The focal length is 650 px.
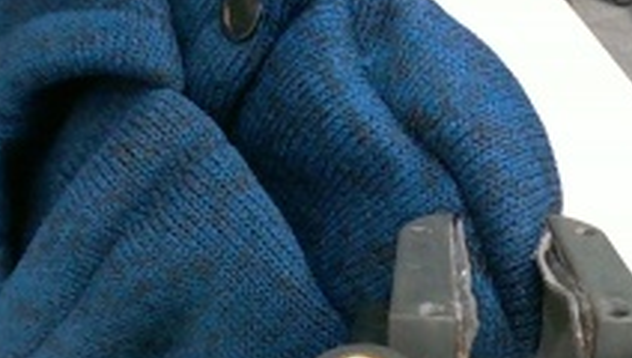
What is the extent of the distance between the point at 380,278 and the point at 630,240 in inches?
11.36

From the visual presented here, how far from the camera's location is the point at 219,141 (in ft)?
0.32

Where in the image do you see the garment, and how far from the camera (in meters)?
[111,168], 0.097 meters

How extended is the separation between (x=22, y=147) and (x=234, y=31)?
0.04 metres

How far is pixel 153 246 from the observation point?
0.10 metres

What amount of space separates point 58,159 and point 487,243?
0.224 feet

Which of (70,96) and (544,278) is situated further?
(70,96)

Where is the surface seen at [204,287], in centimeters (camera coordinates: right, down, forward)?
(-1.5, 1.6, 9.5)

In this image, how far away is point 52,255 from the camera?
0.10 meters

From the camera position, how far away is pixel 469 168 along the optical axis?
0.09 meters

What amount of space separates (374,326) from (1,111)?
0.223ft

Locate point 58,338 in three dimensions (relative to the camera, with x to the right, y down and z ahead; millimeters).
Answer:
(-38, 25, 106)

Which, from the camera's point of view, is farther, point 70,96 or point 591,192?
point 591,192

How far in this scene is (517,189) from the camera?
0.09 meters

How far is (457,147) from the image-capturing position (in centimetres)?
9.1

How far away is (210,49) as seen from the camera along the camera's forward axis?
4.09 inches

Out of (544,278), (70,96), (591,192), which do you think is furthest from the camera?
(591,192)

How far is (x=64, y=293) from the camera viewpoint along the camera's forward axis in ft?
0.34
